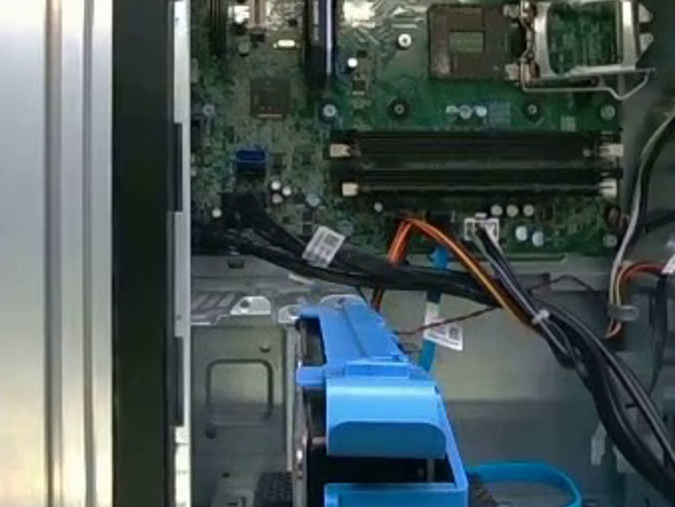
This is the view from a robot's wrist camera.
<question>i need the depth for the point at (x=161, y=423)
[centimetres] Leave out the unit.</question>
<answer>27.8</answer>
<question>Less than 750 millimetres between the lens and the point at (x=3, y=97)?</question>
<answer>Yes</answer>
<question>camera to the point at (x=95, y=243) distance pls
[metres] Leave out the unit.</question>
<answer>0.447</answer>
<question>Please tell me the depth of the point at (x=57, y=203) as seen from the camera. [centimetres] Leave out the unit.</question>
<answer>44.5</answer>
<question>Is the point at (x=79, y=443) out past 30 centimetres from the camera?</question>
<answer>Yes</answer>
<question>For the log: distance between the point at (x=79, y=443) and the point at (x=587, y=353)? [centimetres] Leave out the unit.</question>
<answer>27.8</answer>
